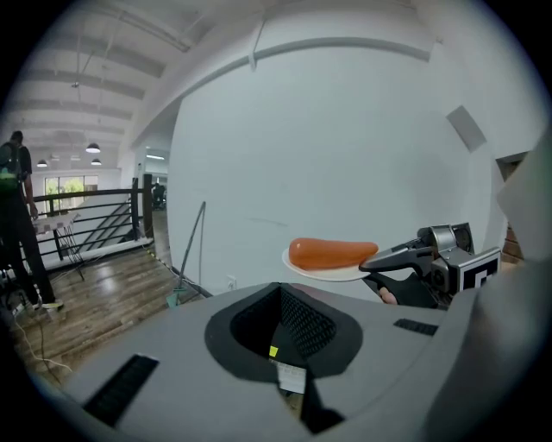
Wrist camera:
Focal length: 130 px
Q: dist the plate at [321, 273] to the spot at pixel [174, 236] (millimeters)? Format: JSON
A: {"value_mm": 1538}
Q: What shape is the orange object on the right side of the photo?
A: Long and rounded, like a sausage
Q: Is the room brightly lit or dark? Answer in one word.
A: Bright
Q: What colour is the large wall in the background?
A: The large wall is white.
